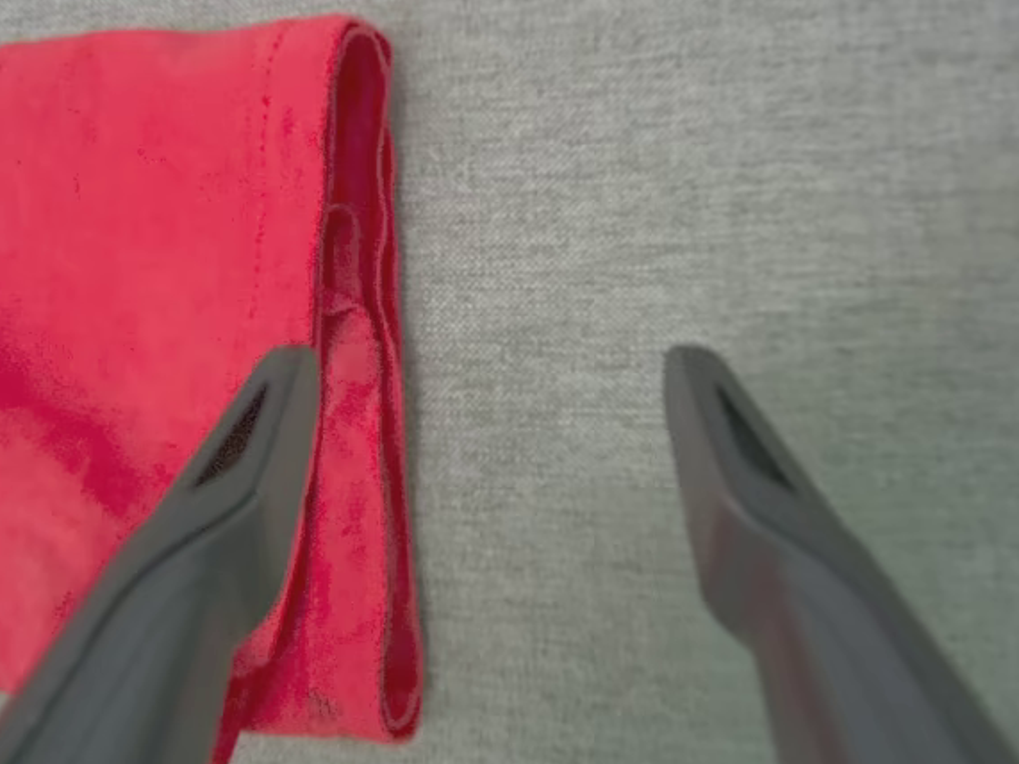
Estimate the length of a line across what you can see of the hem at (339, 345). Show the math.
True size: about 11.9 cm
Opposite edges: (317, 735), (358, 22)
Apparent size = sqrt((358 - 317)^2 + (735 - 22)^2) = 714 px
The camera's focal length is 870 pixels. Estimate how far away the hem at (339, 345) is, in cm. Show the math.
Depth = focal length * true size / apparent size = 870 * 11.9 / 714 = 14.5 cm
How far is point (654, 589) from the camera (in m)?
0.14
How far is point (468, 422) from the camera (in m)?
0.15
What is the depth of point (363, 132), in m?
0.15
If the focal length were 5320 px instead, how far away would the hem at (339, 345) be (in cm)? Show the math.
Depth = focal length * true size / apparent size = 5320 * 11.9 / 714 = 88.7 cm
